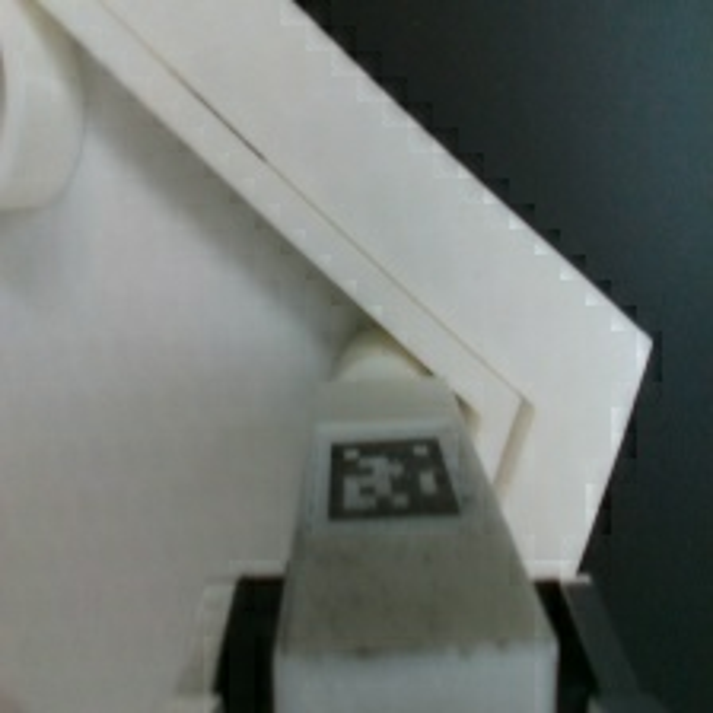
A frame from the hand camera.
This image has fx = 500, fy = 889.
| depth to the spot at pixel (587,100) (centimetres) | 13.8 |
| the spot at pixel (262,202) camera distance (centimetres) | 11.7 |
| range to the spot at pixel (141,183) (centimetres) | 14.3 |
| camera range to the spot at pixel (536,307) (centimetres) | 11.6 |
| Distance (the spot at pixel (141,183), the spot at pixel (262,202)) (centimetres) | 4.8 |
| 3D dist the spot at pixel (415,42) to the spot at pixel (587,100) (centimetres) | 4.8 |
